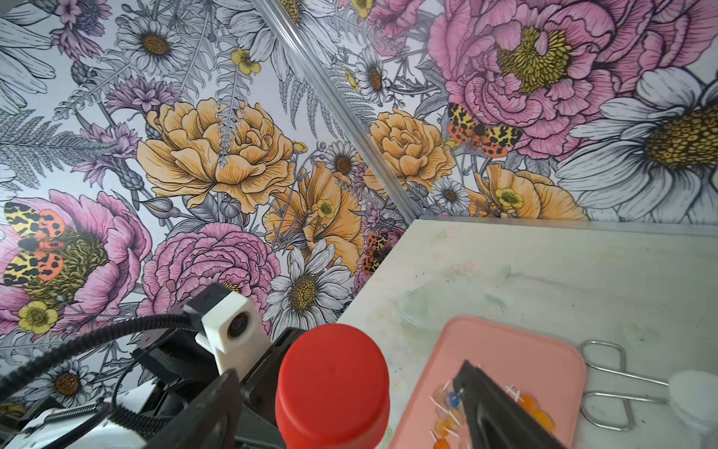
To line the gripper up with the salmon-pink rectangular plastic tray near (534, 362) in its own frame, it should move 11 inches to the right and 10 inches down.
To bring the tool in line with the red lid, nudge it left.
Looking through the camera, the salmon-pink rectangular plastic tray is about 15 inches away.
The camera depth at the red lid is 4 inches.
